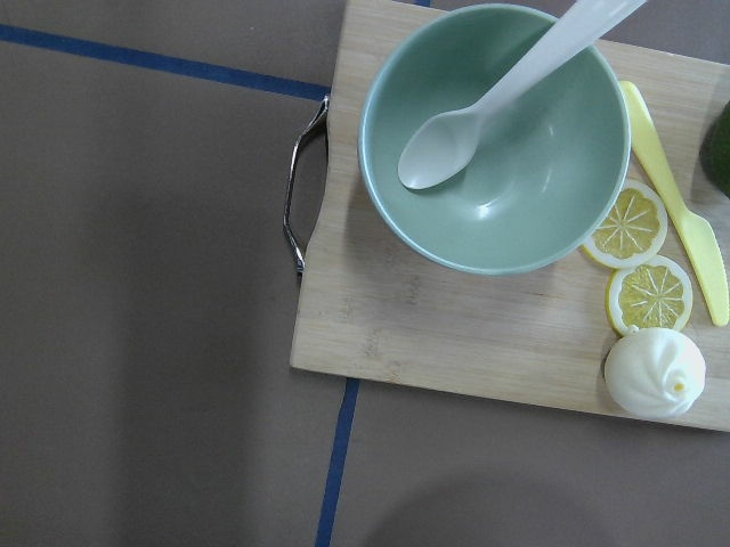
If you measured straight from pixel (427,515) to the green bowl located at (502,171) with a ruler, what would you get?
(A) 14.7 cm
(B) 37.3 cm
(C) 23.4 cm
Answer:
(C) 23.4 cm
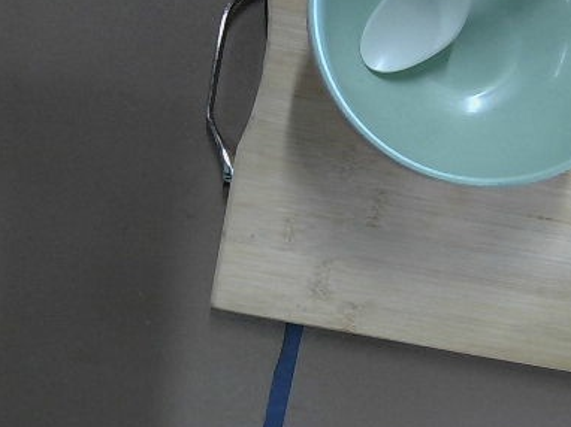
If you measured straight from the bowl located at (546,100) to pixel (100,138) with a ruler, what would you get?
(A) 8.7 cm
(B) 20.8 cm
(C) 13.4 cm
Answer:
(B) 20.8 cm
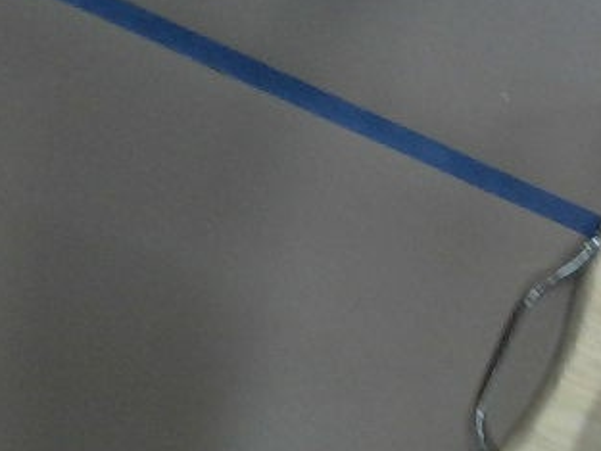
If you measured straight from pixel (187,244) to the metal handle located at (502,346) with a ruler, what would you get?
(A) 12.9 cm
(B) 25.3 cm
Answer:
(A) 12.9 cm
